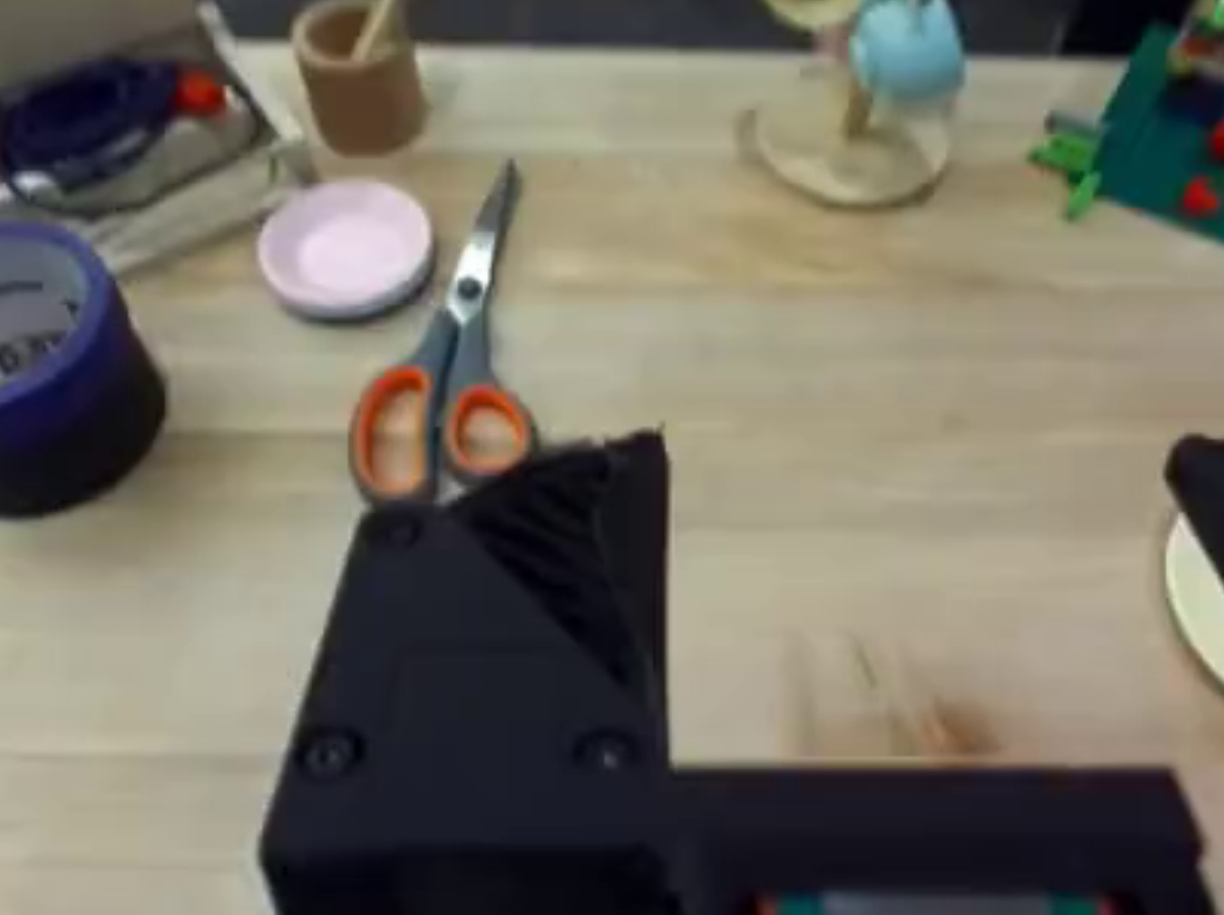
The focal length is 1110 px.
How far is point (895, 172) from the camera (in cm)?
57.3
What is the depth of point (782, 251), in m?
0.547
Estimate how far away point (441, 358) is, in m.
0.488
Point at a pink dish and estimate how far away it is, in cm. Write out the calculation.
Pixel: (346, 245)
Edge pixels: (257, 251), (431, 251)
Size in pixels = 431 − 257 = 174 px
Actual size ≈ 8.1 cm
Distance = focal length × actual size ÷ size in pixels = 1110 × 8.1 ÷ 174 = 51.7 cm
